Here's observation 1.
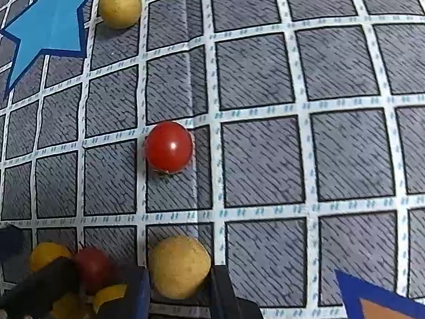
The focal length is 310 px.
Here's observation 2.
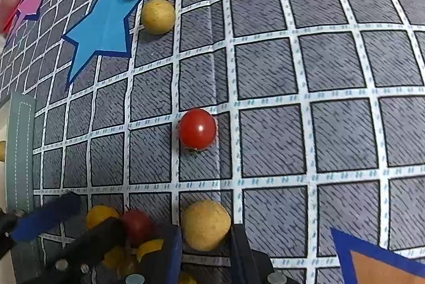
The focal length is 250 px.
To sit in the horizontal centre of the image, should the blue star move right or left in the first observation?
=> right
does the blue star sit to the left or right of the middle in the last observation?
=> left
